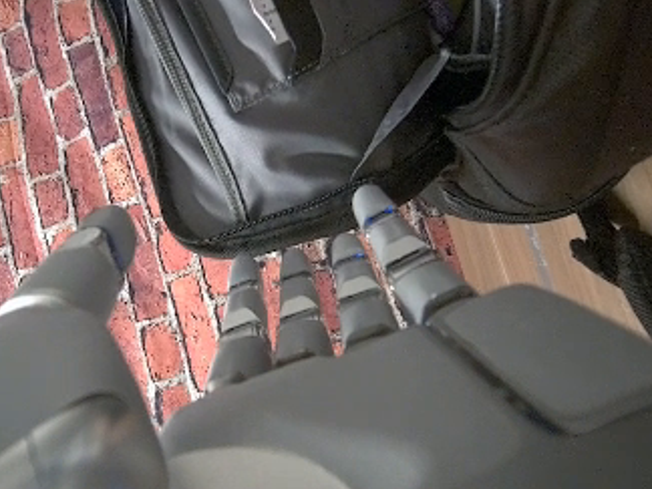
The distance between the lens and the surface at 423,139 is 0.25 m.
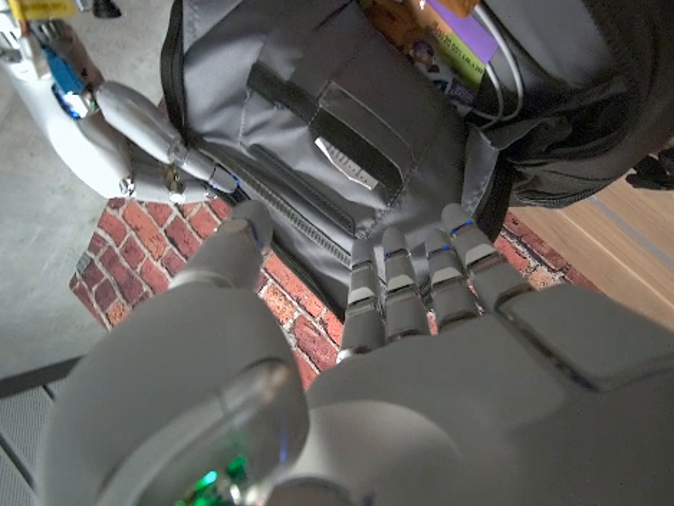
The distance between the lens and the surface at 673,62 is 0.10 m.
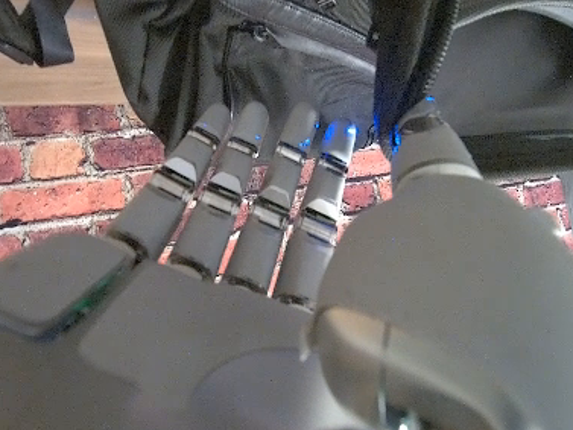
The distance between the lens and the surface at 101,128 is 0.59 m.
